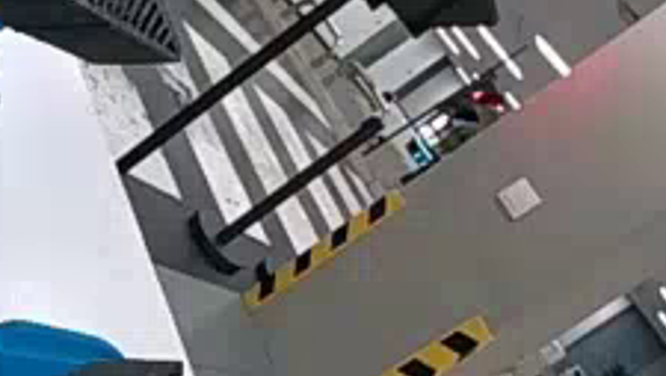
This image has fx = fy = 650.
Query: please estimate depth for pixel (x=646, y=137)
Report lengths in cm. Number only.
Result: 222.5
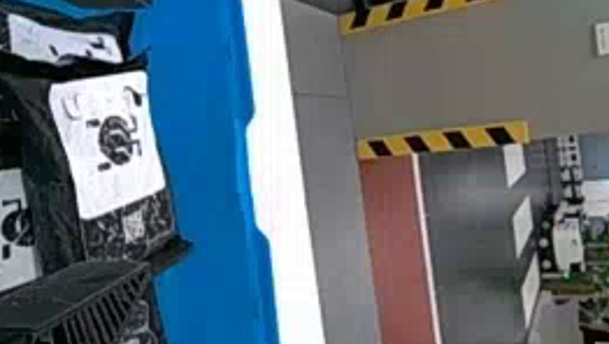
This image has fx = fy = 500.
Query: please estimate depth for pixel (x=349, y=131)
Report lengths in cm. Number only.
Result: 247.0
